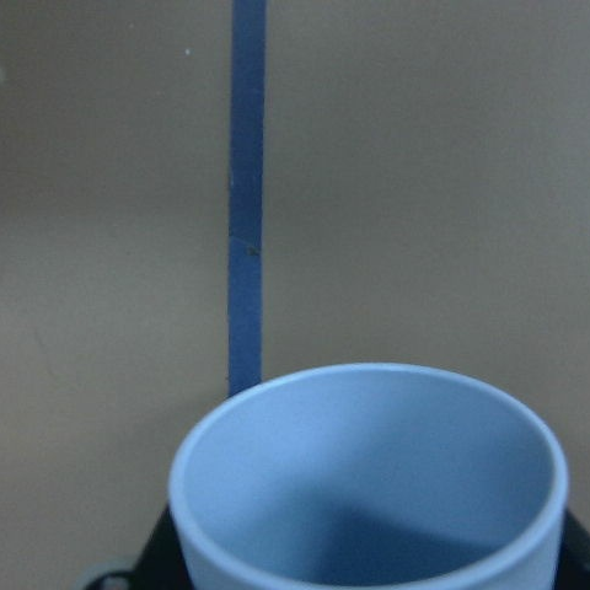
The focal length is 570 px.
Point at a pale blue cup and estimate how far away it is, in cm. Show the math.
Location: (343, 476)
Edges: (170, 476), (567, 476)
Span in the image = 567 - 170 = 397 px
Real span ≈ 10.8 cm
Distance from the camera = focal length × real span / span in the image = 570 × 10.8 / 397 = 15.5 cm
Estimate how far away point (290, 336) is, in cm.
17.7
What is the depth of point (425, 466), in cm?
16.2
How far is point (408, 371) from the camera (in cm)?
16.8
